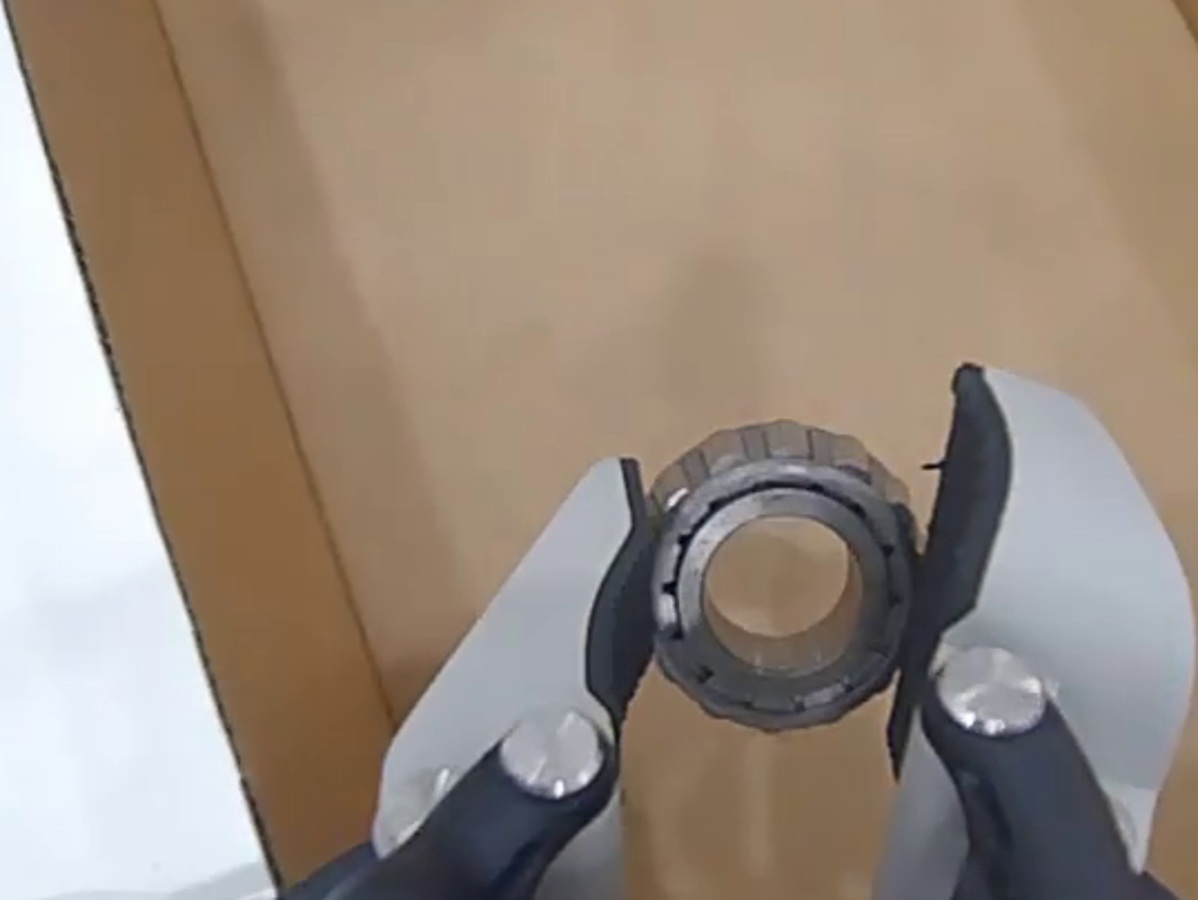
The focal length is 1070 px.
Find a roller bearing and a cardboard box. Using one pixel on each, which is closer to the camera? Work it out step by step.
Roller bearing: pixel (776, 471), depth ≈ 11.7 cm
Cardboard box: pixel (680, 61), depth ≈ 21.4 cm
Compare the depths: 11.7 < 21.4
Answer: roller bearing
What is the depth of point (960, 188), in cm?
20.9
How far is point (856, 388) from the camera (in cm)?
20.2
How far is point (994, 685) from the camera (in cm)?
8.5
